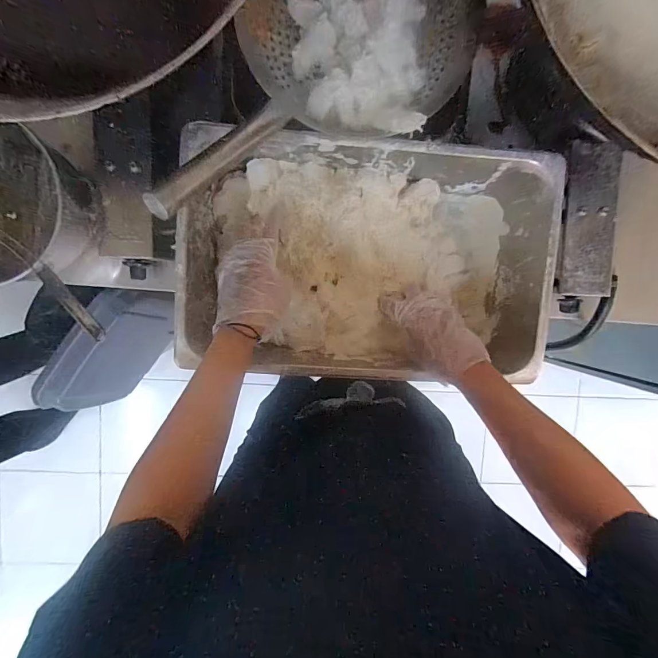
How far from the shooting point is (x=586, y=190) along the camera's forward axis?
1.893 feet

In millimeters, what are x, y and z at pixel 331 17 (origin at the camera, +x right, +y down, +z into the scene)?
(3, -406, 478)

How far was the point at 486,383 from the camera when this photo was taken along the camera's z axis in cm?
46.0

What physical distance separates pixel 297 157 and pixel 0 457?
4.773ft

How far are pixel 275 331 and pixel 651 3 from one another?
0.54m

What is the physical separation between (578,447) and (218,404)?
412 mm

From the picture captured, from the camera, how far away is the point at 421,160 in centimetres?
57.0

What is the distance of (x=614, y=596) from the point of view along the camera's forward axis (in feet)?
1.04

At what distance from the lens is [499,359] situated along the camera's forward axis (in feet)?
2.03

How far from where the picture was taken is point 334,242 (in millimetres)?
572

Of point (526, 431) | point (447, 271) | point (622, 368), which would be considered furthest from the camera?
point (622, 368)

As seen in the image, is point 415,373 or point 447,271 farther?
point 447,271

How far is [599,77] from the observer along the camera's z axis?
395mm

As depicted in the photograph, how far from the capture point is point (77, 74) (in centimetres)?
39.3

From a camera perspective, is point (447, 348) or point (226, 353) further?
point (447, 348)

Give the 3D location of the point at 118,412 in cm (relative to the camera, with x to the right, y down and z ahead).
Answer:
(-89.8, 35.6, 156.3)

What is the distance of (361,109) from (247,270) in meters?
0.27

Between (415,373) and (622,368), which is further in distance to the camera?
(622,368)

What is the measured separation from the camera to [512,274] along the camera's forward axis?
0.59 meters

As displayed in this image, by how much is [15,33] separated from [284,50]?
1.004ft

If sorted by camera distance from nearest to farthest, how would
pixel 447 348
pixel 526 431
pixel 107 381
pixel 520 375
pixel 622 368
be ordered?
pixel 526 431 < pixel 447 348 < pixel 520 375 < pixel 107 381 < pixel 622 368

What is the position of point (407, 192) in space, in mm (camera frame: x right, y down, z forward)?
(127, -221, 592)

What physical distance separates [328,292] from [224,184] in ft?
0.76
